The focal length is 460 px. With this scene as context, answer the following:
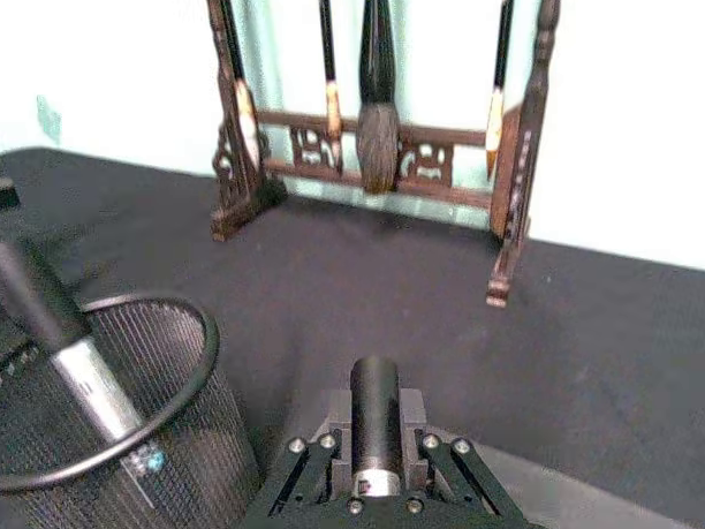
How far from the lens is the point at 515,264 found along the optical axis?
32.2 centimetres

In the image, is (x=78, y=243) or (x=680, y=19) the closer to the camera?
(x=680, y=19)

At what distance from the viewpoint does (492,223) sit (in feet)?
1.077

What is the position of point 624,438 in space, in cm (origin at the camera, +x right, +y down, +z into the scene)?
(13.5, 8.7, 22.4)

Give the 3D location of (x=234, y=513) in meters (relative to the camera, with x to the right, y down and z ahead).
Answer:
(-0.048, 0.101, 0.183)

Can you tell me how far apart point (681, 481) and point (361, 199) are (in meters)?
0.331

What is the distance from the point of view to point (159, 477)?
0.478ft

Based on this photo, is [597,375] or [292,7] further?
[292,7]

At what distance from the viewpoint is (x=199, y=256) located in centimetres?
39.9

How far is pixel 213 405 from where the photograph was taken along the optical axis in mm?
164

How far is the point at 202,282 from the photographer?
1.197 feet

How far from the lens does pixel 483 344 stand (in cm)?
28.5

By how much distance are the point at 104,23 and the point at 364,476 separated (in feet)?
1.904

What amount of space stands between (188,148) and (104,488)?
1.573 feet

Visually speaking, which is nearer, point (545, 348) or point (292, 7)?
point (545, 348)

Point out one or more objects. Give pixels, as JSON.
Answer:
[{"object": "water-based marker", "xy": [374, 412]}]

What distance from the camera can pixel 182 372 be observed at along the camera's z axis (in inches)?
8.33

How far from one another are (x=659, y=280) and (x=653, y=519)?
187mm
